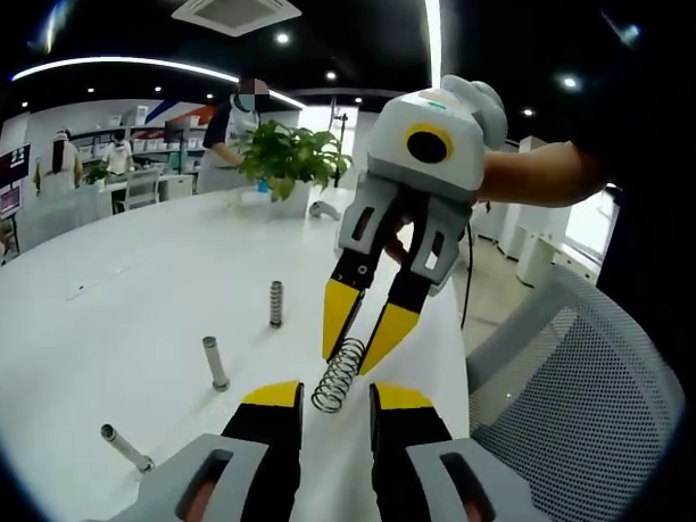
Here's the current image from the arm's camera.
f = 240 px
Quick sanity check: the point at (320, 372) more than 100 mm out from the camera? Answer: yes
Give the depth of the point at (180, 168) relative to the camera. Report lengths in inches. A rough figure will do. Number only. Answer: 116
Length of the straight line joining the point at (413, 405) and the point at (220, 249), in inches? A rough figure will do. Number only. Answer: 19
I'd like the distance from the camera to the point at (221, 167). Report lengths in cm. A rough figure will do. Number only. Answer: 125
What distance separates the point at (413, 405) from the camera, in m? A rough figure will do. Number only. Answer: 0.08
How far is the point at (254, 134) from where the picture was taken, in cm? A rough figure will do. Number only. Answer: 69
